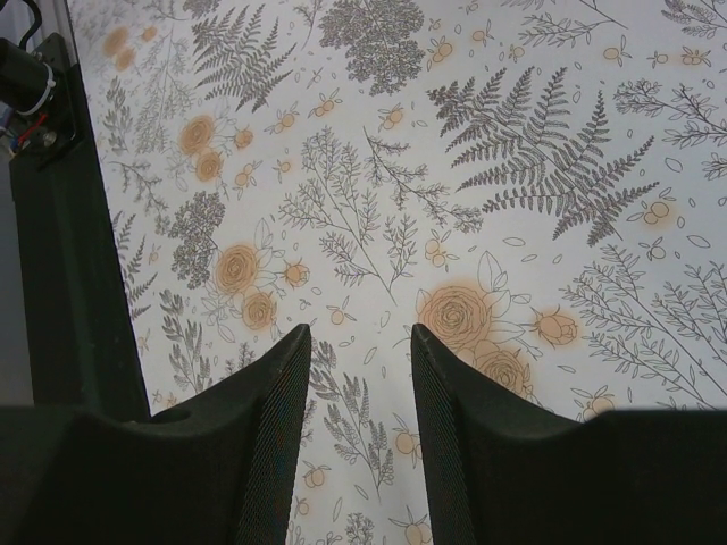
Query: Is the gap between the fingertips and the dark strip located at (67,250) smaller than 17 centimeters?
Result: No.
